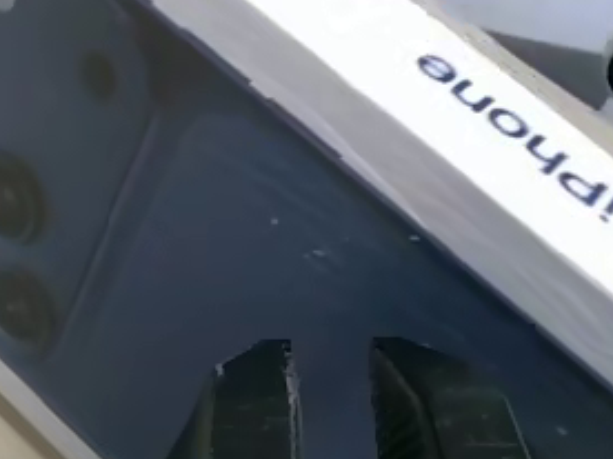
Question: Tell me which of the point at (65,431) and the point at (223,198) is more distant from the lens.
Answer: point at (65,431)

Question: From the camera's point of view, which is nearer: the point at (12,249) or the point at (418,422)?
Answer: point at (418,422)

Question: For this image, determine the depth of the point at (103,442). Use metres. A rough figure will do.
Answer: 0.15

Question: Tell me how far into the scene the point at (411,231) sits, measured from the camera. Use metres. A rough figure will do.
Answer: 0.10

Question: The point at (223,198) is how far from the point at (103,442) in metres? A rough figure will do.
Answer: 0.06

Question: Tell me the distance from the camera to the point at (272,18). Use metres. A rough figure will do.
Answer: 0.10

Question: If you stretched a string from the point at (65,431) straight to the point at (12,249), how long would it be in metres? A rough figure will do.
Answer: 0.04

